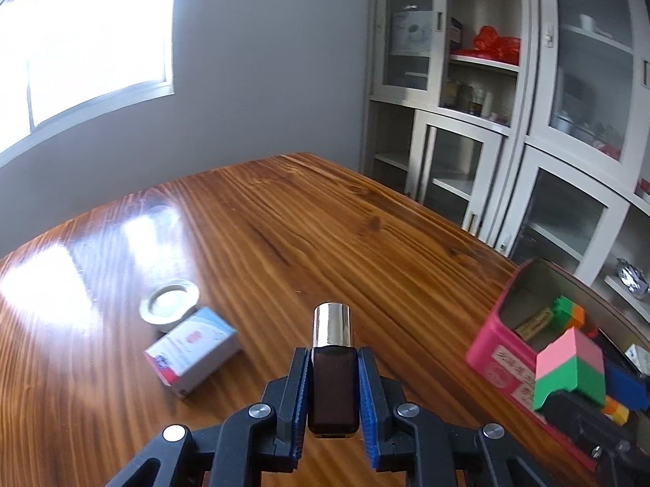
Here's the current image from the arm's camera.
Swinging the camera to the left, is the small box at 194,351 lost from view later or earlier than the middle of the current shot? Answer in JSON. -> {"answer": "later"}
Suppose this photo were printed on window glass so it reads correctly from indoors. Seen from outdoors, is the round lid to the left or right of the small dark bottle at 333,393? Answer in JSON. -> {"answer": "right"}
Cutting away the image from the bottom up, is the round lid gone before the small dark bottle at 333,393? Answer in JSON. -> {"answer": "no"}
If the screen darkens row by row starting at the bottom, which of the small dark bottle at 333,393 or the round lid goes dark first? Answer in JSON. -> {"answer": "the small dark bottle"}
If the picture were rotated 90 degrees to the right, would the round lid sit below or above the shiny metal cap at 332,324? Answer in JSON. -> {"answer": "above"}
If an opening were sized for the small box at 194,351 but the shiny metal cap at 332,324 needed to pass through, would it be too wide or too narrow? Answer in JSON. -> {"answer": "too wide"}
